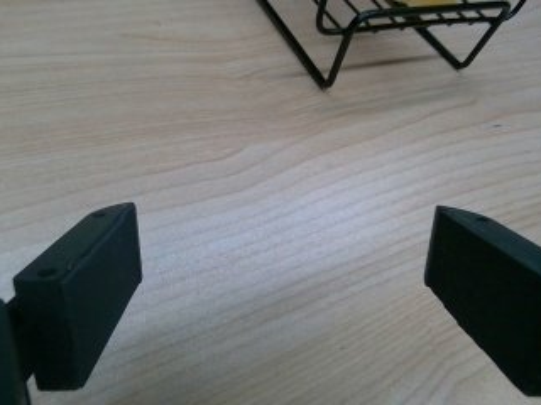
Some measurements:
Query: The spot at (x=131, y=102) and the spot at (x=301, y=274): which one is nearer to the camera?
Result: spot at (x=301, y=274)
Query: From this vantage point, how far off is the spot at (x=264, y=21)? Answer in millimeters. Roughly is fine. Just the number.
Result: 234
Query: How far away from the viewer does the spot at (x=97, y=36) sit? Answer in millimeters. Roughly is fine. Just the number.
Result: 193
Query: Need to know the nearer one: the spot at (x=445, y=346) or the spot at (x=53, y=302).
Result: spot at (x=53, y=302)
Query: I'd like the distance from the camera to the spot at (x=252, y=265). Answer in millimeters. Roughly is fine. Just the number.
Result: 140
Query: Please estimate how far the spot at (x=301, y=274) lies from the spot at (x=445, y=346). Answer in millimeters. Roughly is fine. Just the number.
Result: 59
